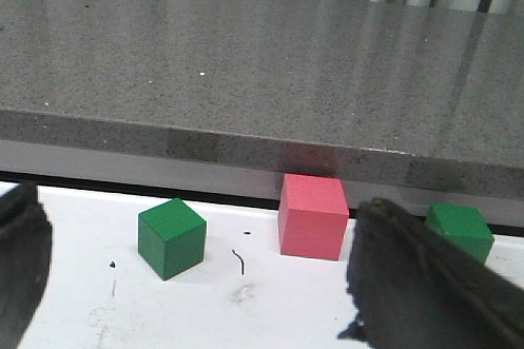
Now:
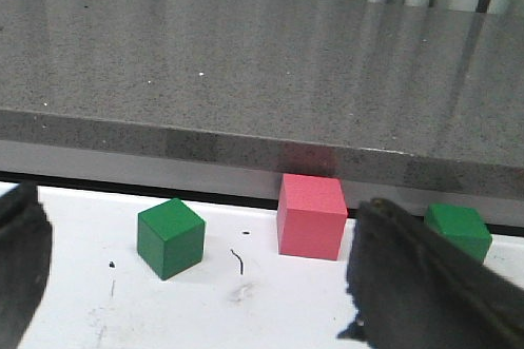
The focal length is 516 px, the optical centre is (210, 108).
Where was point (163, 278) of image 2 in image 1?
[164, 279]
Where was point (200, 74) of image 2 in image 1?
[201, 74]
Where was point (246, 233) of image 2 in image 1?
[247, 233]
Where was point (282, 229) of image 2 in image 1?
[283, 229]
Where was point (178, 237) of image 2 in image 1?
[179, 237]
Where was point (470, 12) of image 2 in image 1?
[472, 12]
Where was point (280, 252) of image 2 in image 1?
[281, 252]
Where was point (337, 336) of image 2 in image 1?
[338, 337]
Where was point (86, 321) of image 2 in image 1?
[87, 321]
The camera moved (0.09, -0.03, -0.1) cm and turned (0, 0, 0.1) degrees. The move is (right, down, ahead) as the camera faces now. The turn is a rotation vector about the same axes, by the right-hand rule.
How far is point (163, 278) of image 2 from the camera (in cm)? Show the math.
Same point in image 1: (164, 279)
Lens distortion: small
Corrected for the turn = (164, 279) rotated by (0, 0, -0.1) degrees = (164, 279)
Parallax in x = 164 - 163 = 1 px, too small to triangulate
Depth ≈ 49.0 cm
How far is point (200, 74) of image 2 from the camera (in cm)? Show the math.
Same point in image 1: (201, 74)
Lens distortion: small
Corrected for the turn = (201, 74) rotated by (0, 0, -0.1) degrees = (201, 74)
Parallax in x = 201 - 200 = 1 px, too small to triangulate
Depth ≈ 69.0 cm
